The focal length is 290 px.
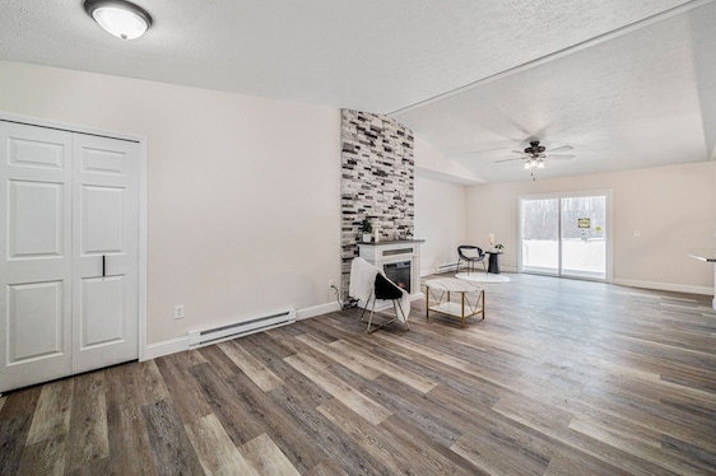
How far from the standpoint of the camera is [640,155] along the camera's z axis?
213 inches

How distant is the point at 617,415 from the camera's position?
2045 mm

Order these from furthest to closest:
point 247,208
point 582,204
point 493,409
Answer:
point 582,204, point 247,208, point 493,409

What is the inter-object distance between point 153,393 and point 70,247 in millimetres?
1467

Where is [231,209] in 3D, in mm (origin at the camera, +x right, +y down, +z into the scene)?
(-1474, -345, 3346)

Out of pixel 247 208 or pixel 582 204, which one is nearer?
pixel 247 208

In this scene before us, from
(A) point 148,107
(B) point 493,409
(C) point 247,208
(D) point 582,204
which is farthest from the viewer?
(D) point 582,204

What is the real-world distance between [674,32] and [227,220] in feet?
15.7

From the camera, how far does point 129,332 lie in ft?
9.22

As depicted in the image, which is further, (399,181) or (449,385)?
(399,181)

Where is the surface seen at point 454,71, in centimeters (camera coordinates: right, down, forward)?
(103, -179, 304)

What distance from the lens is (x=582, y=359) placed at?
2.85 metres

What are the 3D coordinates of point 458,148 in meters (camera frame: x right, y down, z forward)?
(2.11, -1.92, 6.05)

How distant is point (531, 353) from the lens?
9.75 ft

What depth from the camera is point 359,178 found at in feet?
15.2

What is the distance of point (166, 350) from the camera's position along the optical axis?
297 cm

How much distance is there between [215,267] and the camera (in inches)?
129

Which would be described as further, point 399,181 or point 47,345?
point 399,181

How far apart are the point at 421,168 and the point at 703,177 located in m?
5.11

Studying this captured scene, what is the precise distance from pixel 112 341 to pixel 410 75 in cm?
402

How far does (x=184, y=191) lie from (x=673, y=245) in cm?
841

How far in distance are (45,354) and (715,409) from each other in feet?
17.0

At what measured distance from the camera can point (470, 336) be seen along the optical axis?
3.43 metres
